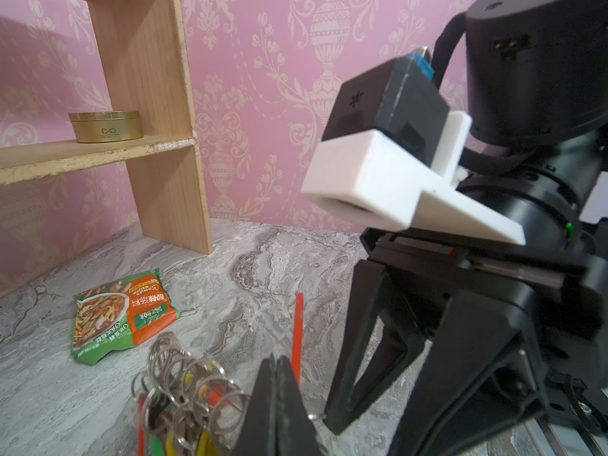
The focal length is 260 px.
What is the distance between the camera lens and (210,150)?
2.185 ft

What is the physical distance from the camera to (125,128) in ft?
1.217

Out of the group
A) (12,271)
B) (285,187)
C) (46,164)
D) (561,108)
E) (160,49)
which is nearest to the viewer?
(561,108)

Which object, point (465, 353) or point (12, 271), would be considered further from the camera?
point (12, 271)

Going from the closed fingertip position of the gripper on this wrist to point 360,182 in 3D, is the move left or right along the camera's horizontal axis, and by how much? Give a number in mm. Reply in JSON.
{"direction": "right", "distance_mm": 26}

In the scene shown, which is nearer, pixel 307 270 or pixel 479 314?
pixel 479 314

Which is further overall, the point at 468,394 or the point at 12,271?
the point at 12,271

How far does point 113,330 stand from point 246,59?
56.5 cm

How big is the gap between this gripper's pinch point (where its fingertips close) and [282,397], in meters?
0.023

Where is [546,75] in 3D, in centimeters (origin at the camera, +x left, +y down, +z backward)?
(-9.9, -5.9, -11.6)

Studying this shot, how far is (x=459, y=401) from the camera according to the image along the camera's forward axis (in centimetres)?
10.2

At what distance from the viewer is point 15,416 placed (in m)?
0.227

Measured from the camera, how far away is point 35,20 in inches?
15.59

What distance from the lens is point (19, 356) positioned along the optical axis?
281 millimetres

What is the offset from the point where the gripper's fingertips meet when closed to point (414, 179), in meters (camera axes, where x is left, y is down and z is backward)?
(-0.044, -0.063, 0.012)

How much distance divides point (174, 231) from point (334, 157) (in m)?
0.516

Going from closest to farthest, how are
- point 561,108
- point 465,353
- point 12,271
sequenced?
1. point 465,353
2. point 561,108
3. point 12,271

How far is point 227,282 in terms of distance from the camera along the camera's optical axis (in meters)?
0.427

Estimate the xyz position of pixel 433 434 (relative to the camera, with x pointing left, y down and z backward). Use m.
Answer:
(-0.048, 0.072, -0.103)

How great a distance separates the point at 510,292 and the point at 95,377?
1.235ft

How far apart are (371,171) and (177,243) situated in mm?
538

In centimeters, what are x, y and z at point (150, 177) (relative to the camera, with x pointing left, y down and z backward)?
(30.8, -9.5, -48.2)

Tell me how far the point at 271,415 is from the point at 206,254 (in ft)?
1.555

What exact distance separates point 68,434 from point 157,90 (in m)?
0.436

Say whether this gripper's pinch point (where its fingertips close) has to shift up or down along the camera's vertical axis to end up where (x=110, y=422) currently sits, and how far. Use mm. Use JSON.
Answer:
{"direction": "down", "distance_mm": 127}

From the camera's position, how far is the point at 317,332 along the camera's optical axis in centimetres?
34.4

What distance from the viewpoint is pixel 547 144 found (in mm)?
132
